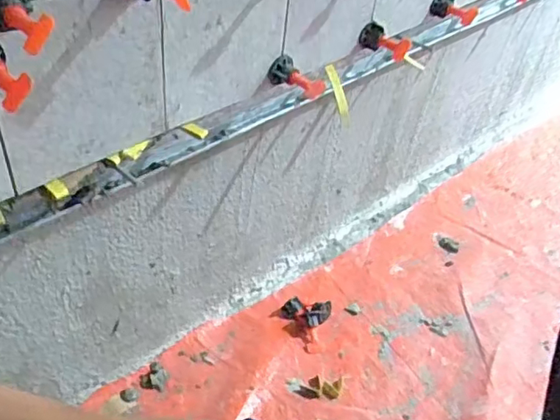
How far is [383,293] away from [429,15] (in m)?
0.420

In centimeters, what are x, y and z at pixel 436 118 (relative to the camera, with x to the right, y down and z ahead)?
(28.3, -16.6, 107.4)

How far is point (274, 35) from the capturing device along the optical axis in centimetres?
59.4

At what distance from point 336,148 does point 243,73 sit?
11.64 inches

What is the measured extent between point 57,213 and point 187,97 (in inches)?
6.37

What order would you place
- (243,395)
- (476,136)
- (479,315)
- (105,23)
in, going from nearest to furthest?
1. (105,23)
2. (243,395)
3. (479,315)
4. (476,136)

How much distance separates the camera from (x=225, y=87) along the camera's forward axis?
0.583 m

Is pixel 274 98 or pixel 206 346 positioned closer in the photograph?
pixel 274 98

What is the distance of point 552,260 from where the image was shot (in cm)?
104.3

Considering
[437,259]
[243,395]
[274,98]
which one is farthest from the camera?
[437,259]

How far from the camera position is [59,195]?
476mm

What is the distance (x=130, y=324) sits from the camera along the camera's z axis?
0.715m

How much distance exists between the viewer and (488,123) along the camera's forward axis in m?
1.290

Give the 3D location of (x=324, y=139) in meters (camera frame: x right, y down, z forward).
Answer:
(0.062, -0.099, 0.823)

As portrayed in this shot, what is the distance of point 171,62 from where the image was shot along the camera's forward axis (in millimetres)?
512

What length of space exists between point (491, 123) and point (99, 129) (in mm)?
1030

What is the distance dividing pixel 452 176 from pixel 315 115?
1.713ft

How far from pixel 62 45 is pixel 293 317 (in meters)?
0.545

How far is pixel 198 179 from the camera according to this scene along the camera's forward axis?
2.179 ft

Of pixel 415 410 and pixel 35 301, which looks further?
pixel 415 410

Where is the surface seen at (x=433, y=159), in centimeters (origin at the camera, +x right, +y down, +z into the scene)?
(30.4, -9.9, 117.1)

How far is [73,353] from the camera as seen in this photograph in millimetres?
660
